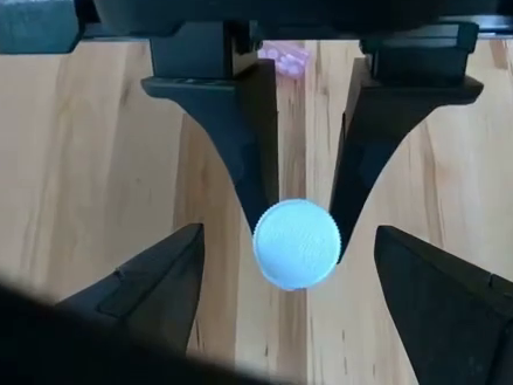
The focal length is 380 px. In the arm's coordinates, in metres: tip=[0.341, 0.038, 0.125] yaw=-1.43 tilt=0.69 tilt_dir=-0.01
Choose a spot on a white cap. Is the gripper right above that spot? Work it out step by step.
White cap: pixel (296, 245)
Spot straight below the gripper: (298, 243)
Offset right in the image: about -0.001 m
Offset up in the image: about -0.001 m
Image right, in the arm's axes = (cos(yaw), sin(yaw)) = (cos(-1.43), sin(-1.43)) = (0.140, -0.990)
Image up, in the arm's axes = (-sin(yaw), cos(yaw)) = (0.990, 0.140)
Move = offset right * image right + offset up * image up = -0.001 * (0.140, -0.990) + (-0.001) * (0.990, 0.140) = (-0.001, 0.001) m
Goal = tip + move = (0.341, 0.038) + (-0.001, 0.001) = (0.340, 0.039) m
Length of the move = sqrt((-0.001)^2 + 0.001^2) = 0.001 m
Lined up (within 0.02 m)? 0.001 < 0.02, so yes
